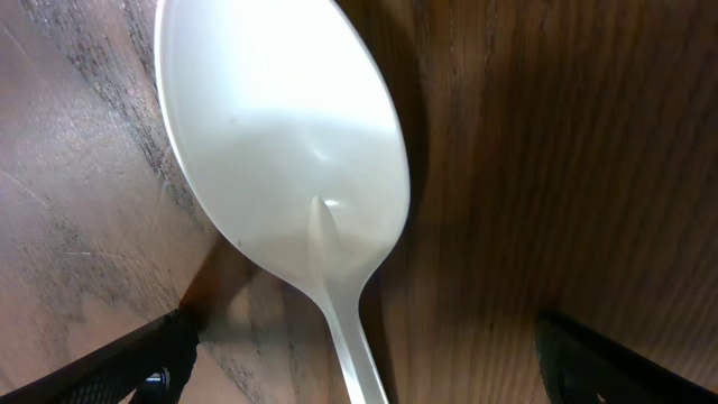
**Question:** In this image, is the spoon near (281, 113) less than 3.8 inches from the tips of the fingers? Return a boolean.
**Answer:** True

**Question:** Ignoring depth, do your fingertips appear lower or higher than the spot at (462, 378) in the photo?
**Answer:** Higher

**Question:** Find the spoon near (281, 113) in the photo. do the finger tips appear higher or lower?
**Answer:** Lower

